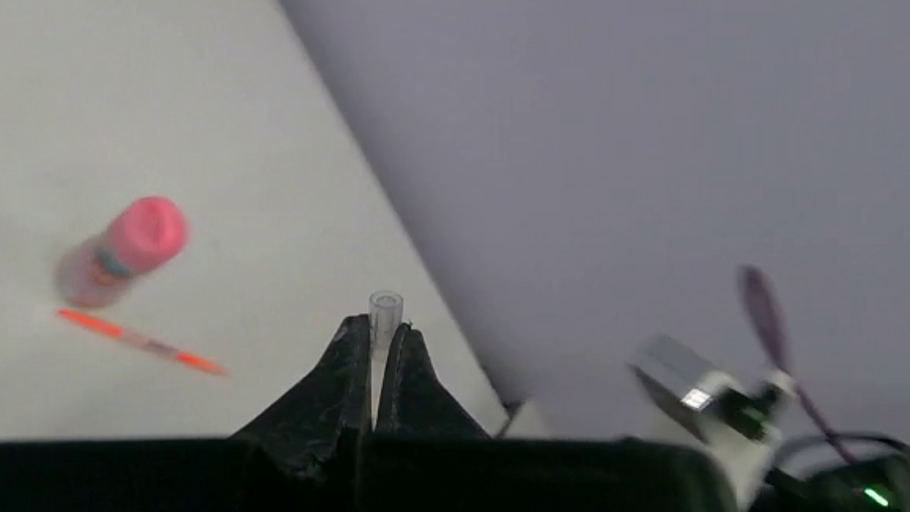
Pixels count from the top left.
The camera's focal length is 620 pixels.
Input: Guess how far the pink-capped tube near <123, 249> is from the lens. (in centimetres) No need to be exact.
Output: 38 centimetres.
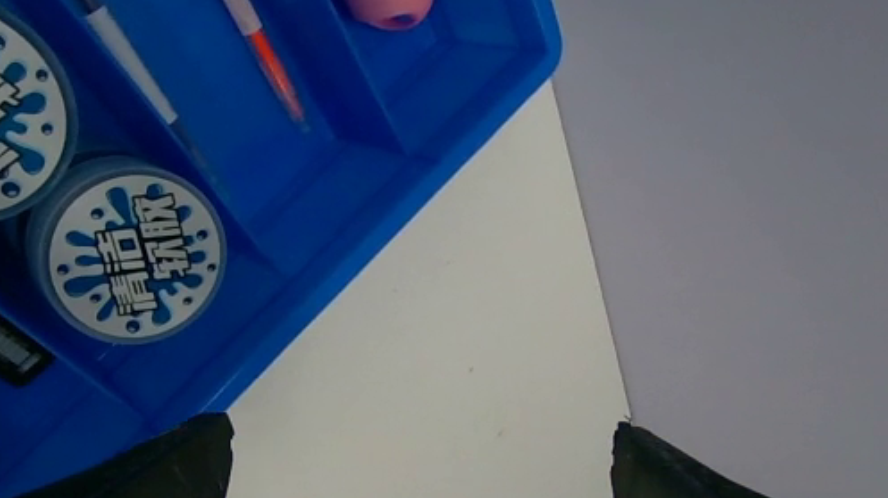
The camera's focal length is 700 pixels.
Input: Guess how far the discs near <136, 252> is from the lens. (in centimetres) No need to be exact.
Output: 24 centimetres.
